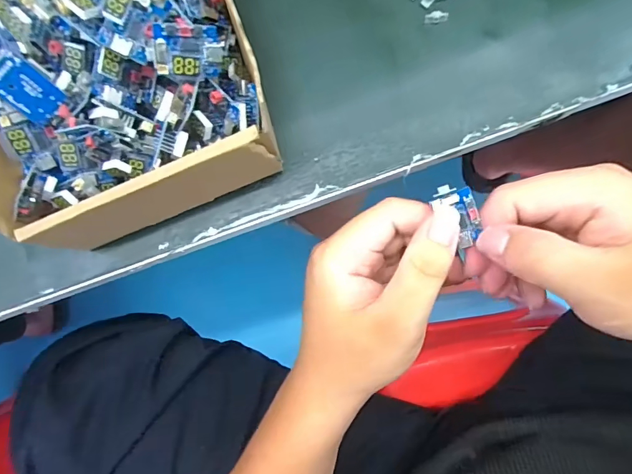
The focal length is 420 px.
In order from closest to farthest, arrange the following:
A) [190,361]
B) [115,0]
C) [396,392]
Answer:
1. [115,0]
2. [190,361]
3. [396,392]

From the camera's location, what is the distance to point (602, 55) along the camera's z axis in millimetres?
231

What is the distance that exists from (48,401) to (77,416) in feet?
0.100

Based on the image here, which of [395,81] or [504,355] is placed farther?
[504,355]

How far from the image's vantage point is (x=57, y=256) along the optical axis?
248 millimetres

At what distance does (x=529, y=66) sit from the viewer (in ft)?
0.766

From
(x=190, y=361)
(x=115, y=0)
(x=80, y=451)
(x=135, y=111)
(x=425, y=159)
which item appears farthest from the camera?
(x=190, y=361)

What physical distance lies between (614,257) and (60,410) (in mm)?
407

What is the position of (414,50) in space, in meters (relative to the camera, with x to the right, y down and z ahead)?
(0.054, -0.103, 0.242)

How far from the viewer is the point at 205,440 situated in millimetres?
344

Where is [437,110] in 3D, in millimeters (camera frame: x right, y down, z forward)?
(67, -70, 239)

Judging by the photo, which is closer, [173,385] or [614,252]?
[614,252]

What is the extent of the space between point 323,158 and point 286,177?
0.024 meters

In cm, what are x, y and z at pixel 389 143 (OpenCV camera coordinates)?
(4.1, -5.2, 23.9)

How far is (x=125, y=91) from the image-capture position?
0.681 feet

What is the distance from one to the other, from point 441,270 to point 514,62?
0.400ft

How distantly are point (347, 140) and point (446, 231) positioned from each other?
3.01 inches

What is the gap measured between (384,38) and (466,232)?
0.388 feet

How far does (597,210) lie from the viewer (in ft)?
0.669

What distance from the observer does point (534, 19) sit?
0.234m

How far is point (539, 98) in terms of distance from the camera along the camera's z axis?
0.761ft

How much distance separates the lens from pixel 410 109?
0.241 metres

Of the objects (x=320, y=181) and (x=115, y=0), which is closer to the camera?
(x=115, y=0)
